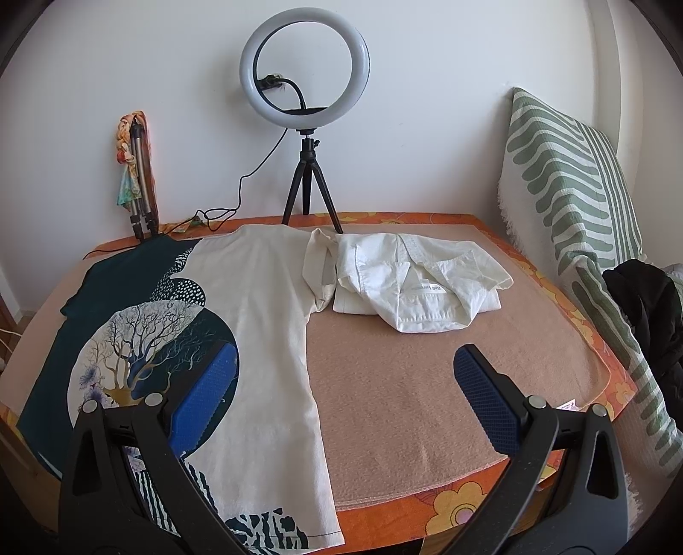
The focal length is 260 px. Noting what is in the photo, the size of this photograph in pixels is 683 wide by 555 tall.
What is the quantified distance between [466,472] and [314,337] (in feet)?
0.76

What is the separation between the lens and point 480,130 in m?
0.56

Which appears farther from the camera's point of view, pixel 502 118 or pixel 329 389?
pixel 502 118

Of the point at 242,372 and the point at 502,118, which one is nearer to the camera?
the point at 242,372

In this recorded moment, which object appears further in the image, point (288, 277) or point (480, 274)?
point (288, 277)

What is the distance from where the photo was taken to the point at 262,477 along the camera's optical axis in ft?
0.56

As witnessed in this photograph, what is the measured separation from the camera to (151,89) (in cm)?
38.8

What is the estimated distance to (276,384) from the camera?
256 millimetres

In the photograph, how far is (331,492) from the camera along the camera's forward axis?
0.16 m

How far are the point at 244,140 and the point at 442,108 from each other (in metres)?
0.48

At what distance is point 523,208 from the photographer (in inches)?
21.46

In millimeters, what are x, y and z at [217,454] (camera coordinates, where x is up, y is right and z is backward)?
(-171, -117, -180)

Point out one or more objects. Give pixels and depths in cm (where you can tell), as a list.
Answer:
- bare pink blanket (427, 384): 25.7 cm
- folded white garment (418, 290): 33.9 cm
- green-striped pillow (567, 179)
- colourful scarf (126, 189): 45.2 cm
- ring light (304, 62)

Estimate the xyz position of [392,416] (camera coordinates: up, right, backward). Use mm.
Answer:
(-143, 48, -229)

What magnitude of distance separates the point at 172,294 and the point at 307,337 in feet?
0.80

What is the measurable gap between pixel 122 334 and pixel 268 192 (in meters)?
0.45

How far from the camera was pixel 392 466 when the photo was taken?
18.4 centimetres

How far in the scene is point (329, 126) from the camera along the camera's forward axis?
535mm
